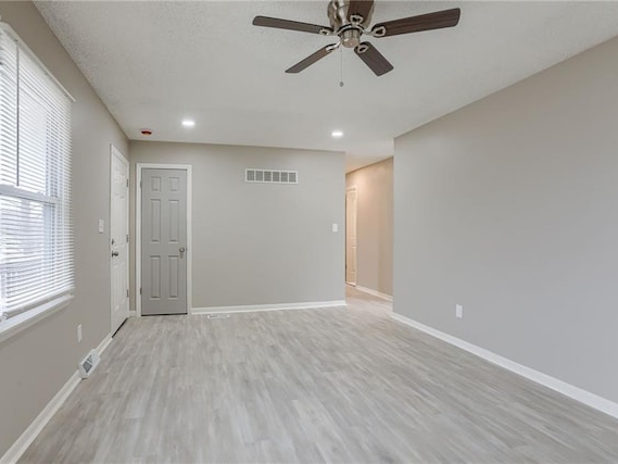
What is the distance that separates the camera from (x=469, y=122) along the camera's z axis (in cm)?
366

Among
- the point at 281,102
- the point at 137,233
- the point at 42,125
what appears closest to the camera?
the point at 42,125

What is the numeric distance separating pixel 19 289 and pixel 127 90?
6.89 feet

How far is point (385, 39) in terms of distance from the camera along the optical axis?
2.40m

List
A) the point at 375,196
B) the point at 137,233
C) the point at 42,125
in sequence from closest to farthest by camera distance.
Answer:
the point at 42,125 → the point at 137,233 → the point at 375,196

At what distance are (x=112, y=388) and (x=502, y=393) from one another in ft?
9.50

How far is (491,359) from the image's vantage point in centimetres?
335

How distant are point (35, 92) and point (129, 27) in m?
0.70

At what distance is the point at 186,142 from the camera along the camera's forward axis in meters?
5.09

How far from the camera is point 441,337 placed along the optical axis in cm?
400

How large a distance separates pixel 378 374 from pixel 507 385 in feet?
3.23

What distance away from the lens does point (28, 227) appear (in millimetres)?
1979

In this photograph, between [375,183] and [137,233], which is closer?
[137,233]

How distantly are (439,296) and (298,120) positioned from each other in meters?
2.56

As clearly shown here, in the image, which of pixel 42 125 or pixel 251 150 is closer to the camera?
pixel 42 125

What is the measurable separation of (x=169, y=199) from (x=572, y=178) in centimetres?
457

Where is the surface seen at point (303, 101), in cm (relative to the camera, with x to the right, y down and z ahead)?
(-6, -129, 353)

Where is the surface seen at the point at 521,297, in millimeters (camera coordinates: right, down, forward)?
(1808, 554, 3094)

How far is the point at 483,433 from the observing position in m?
2.15

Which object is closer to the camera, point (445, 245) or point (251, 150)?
point (445, 245)

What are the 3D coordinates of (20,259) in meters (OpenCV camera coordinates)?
(-1.56, 0.15, 1.88)

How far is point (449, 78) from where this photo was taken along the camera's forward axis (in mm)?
3050

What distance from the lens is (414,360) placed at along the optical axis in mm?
3339
